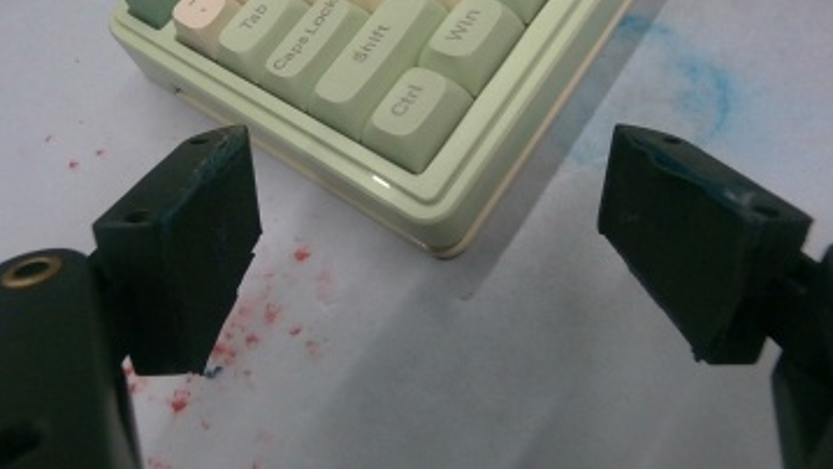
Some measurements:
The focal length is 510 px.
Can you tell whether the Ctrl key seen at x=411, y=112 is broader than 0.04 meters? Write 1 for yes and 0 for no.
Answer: 0
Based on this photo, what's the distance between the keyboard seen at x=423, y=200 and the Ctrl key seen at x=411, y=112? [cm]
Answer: Around 2 centimeters.
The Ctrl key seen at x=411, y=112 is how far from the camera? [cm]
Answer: About 11 centimeters.
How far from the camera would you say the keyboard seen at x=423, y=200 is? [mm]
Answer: Depth: 112 millimeters.
